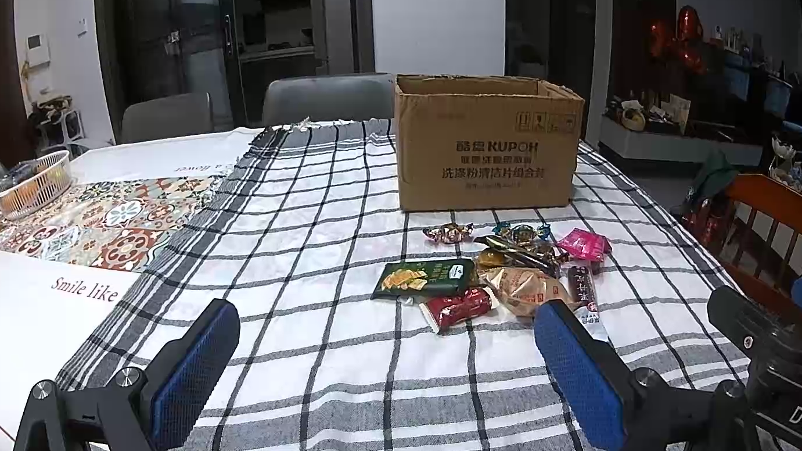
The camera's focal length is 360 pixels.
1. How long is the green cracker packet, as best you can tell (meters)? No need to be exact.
0.09 m
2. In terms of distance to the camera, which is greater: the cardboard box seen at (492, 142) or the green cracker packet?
the cardboard box
